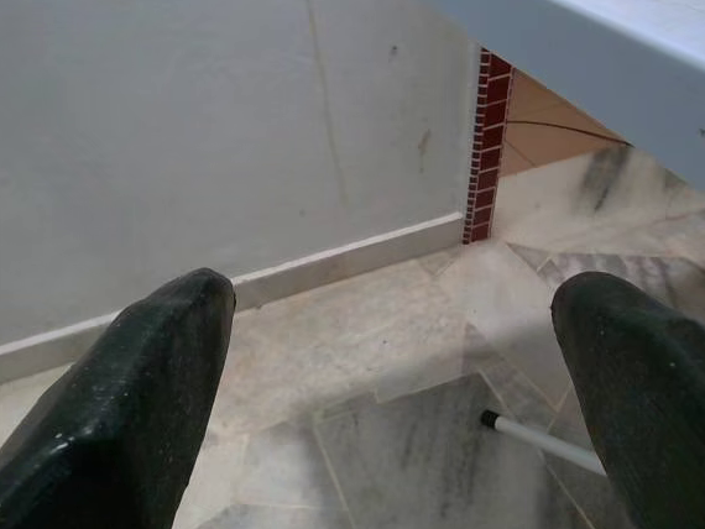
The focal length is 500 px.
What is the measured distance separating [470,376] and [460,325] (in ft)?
0.383

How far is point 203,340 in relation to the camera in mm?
82

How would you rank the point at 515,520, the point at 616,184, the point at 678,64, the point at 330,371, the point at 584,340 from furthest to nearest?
the point at 616,184 → the point at 330,371 → the point at 515,520 → the point at 678,64 → the point at 584,340

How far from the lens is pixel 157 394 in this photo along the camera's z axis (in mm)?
65

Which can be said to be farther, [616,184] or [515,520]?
[616,184]

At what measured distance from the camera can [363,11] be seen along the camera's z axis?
0.803 metres

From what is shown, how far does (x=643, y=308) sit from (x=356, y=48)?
33.12 inches

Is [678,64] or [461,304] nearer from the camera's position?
[678,64]

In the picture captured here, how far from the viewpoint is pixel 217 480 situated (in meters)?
0.833

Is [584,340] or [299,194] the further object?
[299,194]

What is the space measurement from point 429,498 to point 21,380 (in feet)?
2.713

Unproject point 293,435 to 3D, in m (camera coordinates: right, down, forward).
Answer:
(-0.103, 0.299, 0.874)

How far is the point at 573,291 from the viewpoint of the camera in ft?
0.310

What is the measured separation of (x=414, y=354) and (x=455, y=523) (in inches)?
12.00

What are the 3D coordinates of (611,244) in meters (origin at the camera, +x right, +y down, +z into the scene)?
(0.586, -0.047, 1.130)

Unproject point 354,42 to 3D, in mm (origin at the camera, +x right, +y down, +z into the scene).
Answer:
(3, -370, 827)

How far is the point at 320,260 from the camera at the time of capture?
107.1 centimetres

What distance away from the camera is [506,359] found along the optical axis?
0.943 metres

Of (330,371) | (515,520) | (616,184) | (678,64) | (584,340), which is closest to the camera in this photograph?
(584,340)

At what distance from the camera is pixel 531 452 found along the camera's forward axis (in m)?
0.825

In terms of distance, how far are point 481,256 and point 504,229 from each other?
11.2 centimetres

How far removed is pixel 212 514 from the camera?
2.611 feet

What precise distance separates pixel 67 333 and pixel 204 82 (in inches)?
22.24
